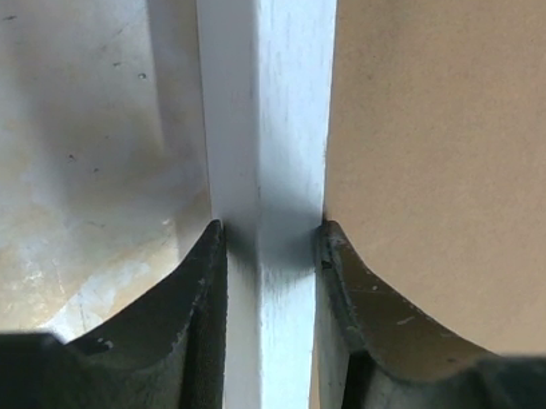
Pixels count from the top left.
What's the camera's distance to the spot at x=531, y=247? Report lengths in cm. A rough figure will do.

24 centimetres

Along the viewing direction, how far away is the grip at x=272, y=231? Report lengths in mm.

130 millimetres

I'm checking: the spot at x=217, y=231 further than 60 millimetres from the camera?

yes

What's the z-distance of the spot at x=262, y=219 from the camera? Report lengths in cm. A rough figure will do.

13 centimetres

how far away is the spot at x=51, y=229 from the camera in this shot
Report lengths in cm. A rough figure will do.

13 centimetres

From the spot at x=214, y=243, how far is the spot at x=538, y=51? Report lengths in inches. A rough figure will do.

4 inches

